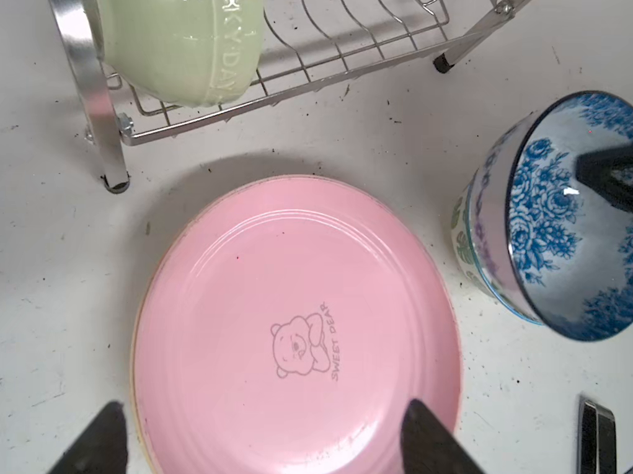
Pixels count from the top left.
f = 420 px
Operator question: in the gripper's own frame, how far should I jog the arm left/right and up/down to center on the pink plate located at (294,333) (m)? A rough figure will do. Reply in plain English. In the gripper's own frame, pointing the fingers straight at the pink plate located at (294,333) calls for a shift of 0.02 meters right and 0.12 meters down.
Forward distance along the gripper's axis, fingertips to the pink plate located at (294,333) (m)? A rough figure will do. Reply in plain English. The remaining forward travel before the fingers are even with the pink plate is 0.14 meters.
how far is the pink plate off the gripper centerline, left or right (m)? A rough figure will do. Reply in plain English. With respect to the gripper tips, the lateral displacement of the pink plate is 0.02 meters right.
